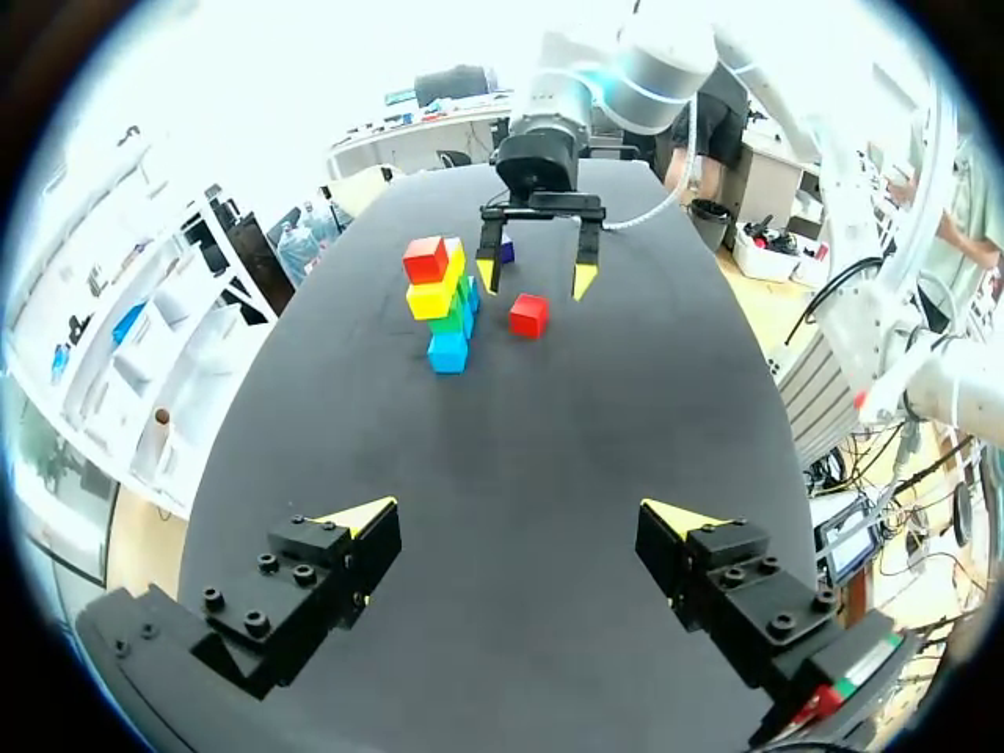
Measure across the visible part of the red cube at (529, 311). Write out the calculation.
Actual span ~ 4.4 cm
Edge pixels: (524, 336), (533, 295)
Span in the image = sqrt((533 - 524)**2 + (336 - 295)**2) = 42 px
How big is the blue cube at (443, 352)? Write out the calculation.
Actual span ~ 4.0 cm
Edge pixels: (427, 352), (468, 352)
Span in the image = 468 - 427 = 41 px
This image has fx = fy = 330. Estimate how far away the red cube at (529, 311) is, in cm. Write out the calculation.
Depth = focal length * actual span / span in the image = 330 * 4.4 / 42 = 34.6 cm
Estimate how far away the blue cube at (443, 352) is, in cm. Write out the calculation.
Depth = focal length * actual span / span in the image = 330 * 4.0 / 41 = 32.2 cm
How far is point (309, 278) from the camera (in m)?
0.49
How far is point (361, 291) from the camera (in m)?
0.44
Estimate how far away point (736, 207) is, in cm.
147.7
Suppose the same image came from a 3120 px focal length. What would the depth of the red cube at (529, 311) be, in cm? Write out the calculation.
Depth = focal length * actual span / span in the image = 3120 * 4.4 / 42 = 326.9 cm
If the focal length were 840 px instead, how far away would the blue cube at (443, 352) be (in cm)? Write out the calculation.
Depth = focal length * actual span / span in the image = 840 * 4.0 / 41 = 82.0 cm
